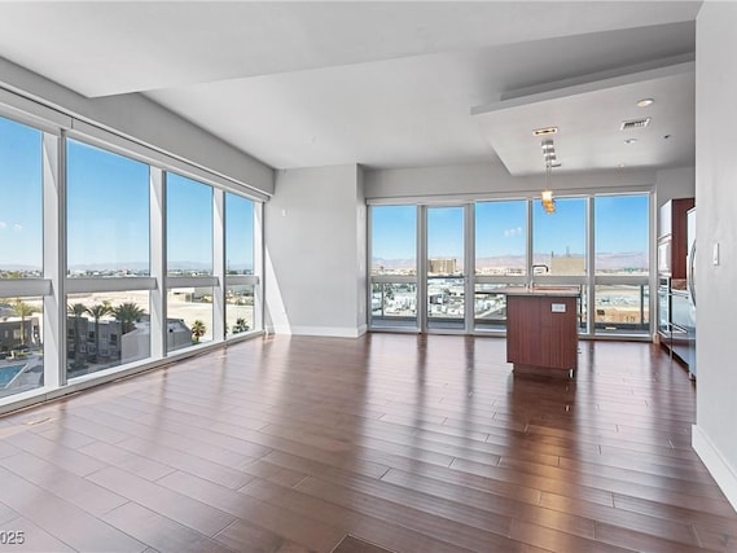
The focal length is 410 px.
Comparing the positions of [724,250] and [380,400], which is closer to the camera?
[724,250]

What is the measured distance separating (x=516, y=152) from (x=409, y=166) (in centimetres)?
234

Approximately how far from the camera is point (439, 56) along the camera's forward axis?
3.48 meters

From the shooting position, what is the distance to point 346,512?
1.93 metres

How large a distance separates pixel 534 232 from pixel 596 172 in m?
1.32

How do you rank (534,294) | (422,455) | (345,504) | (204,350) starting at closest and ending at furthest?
1. (345,504)
2. (422,455)
3. (534,294)
4. (204,350)

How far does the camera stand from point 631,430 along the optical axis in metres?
2.92

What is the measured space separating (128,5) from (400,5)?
1581 mm

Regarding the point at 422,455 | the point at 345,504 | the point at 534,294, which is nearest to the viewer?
the point at 345,504

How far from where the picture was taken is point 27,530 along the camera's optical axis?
1808mm

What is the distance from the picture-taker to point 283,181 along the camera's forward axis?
24.6 ft

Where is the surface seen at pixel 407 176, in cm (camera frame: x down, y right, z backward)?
(-182, 70, -757)

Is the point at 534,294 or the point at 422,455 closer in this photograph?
the point at 422,455

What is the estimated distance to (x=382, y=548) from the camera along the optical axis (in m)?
1.68

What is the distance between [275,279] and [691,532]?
660 cm

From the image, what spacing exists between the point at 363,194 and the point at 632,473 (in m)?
6.14

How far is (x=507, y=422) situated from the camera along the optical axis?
10.1 ft

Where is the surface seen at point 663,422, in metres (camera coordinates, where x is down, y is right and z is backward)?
(1.07, 2.17, -3.06)

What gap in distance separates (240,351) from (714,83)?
18.2 feet

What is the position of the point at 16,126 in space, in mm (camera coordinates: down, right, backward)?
(-1261, -2957, -3454)

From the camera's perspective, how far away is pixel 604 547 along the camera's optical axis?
1.69 meters

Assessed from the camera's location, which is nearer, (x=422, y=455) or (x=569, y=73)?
(x=422, y=455)

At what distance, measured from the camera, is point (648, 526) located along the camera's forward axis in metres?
1.82
